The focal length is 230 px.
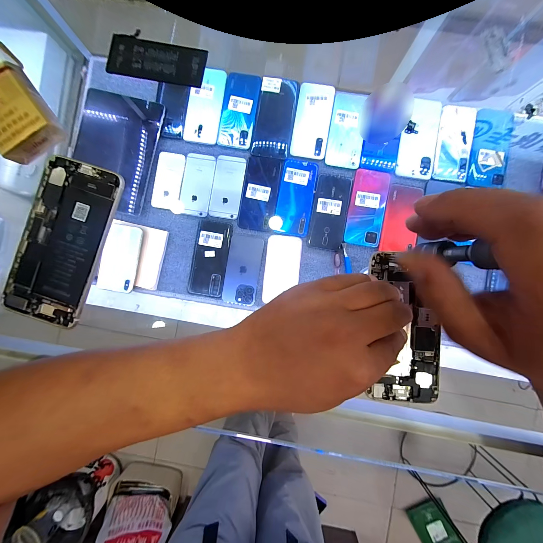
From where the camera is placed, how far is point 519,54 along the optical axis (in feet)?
3.55

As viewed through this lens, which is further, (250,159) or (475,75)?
(475,75)

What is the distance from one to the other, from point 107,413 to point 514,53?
1.96 m

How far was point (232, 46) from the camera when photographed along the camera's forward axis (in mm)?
496

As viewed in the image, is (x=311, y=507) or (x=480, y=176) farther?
(x=311, y=507)

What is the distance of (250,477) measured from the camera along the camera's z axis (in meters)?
0.60

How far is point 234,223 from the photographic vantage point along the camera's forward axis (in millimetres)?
493

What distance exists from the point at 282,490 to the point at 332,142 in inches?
35.55

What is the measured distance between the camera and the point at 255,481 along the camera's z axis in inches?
24.64

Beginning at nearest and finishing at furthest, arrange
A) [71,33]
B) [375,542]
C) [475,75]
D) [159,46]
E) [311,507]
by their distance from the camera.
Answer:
[159,46] < [71,33] < [311,507] < [375,542] < [475,75]

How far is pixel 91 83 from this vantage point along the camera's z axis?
496 millimetres

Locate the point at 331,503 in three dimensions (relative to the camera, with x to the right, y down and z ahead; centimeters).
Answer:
(28.4, 109.6, 107.7)

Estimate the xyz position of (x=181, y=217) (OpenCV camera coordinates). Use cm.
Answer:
(-19.7, -11.8, 49.8)

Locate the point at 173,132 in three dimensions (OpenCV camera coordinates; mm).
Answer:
(-216, -306, 501)

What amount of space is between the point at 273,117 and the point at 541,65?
1582mm

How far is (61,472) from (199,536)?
18.36 inches

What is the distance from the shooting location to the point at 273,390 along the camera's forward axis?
6.04 inches

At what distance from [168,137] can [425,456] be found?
158.2 cm

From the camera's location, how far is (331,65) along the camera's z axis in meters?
0.49

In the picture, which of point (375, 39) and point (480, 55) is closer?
point (375, 39)

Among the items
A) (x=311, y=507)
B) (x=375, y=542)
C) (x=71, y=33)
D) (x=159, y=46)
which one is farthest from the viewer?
(x=375, y=542)

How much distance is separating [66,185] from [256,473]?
0.80m

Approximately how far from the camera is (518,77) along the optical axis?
3.875 feet
